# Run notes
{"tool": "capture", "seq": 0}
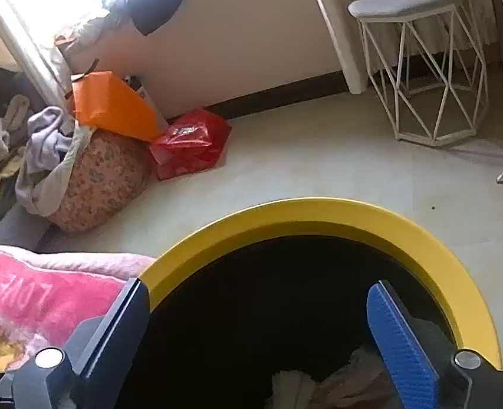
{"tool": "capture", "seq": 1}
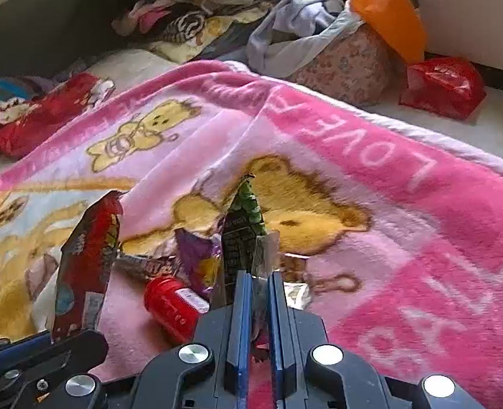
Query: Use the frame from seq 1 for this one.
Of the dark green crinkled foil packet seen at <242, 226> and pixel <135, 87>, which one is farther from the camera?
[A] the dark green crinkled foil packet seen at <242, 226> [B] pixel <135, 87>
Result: B
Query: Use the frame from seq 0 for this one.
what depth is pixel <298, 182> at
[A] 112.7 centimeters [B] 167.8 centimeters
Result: A
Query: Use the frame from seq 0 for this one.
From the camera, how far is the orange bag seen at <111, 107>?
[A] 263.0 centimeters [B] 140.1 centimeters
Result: B
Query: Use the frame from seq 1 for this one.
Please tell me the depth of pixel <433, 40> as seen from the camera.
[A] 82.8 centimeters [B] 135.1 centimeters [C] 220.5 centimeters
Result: B
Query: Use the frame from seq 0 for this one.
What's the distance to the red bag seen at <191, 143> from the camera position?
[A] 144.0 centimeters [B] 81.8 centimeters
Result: A
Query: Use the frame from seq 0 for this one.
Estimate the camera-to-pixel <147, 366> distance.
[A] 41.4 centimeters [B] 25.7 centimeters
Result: B
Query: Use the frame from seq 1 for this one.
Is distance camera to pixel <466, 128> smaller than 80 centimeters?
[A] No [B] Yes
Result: A
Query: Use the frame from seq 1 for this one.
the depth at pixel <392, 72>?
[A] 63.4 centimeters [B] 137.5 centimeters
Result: B
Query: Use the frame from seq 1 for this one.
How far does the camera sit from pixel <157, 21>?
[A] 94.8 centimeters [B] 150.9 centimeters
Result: B
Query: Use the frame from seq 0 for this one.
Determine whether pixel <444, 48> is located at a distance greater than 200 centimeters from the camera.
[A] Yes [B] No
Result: B
